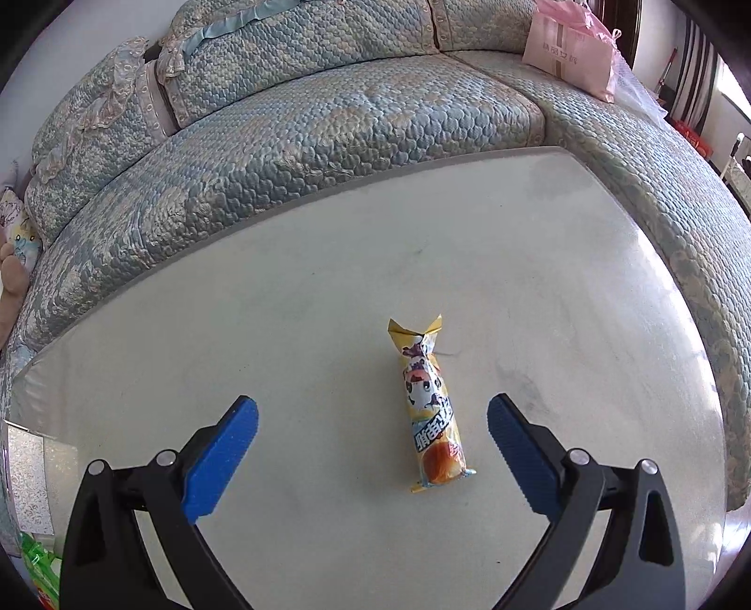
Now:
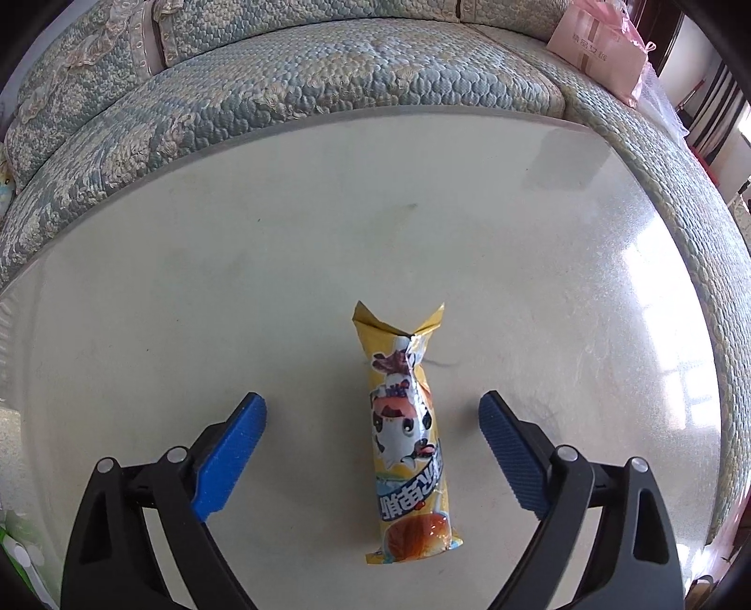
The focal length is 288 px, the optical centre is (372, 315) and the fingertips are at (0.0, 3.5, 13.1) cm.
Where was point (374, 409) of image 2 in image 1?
[406, 379]
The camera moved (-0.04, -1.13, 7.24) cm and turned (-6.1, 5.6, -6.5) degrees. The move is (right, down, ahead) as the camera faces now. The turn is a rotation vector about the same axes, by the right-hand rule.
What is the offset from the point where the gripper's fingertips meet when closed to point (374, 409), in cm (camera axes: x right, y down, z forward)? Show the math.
Same point in image 1: (406, 379)
Lens distortion: small
Corrected for the turn = (406, 379) rotated by (6.1, -5.6, 6.5) degrees = (372, 349)
Shift in y = 349 - 409 = -60 px
Pixels from centre = 349 - 315 = 34 px
Depth = (focal length * move down - pixels from centre * move ahead) / shift = (288 * (-1.13) - 34 * 7.24) / (-60) = (-325.44 - 246.16) / (-60) = -571.6 / (-60) = 9.5 cm
Right of the camera = (x - centre x) * depth / focal length = (374 - 372) * 9.5 / 288 = 0.1 cm
Down from the camera = (y - centre y) * depth / focal length = (409 - 315) * 9.5 / 288 = 3.1 cm
From the fingertips = (right, down, depth) - fingertips = (0.1, 3.1, 9.5) - (0.0, 3.5, 13.1) = (0.1, -0.4, -3.6) cm
Between the fingers? maybe
